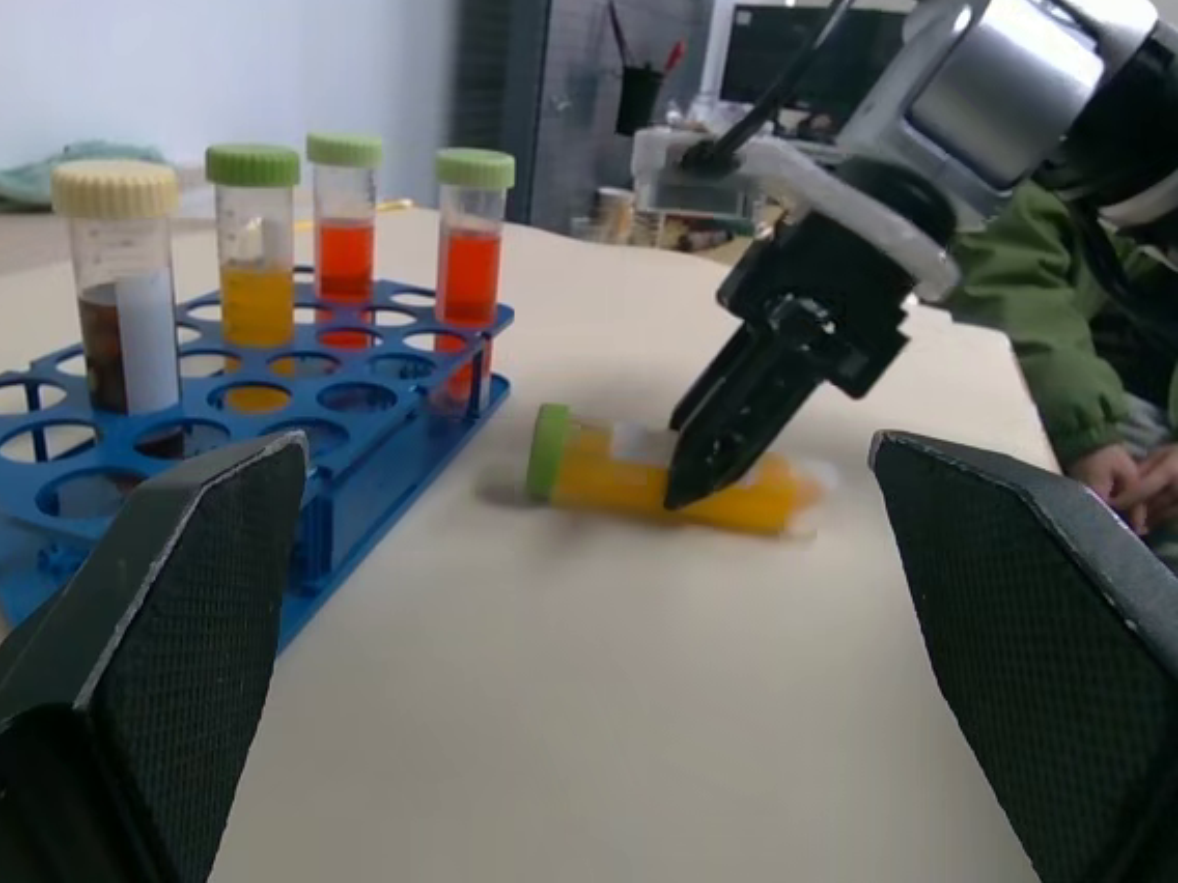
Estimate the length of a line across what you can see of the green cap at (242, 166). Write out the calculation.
Actual span ≈ 3.3 cm
Edges: (206, 166), (299, 166)
Span in the image = 299 - 206 = 93 px
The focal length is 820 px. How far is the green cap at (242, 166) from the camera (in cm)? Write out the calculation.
Depth = focal length × actual span / span in the image = 820 × 3.3 / 93 = 29.1 cm
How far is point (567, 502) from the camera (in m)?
0.319
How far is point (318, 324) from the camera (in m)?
0.354
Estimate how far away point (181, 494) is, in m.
0.074
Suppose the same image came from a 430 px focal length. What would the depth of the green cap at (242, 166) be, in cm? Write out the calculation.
Depth = focal length × actual span / span in the image = 430 × 3.3 / 93 = 15.3 cm
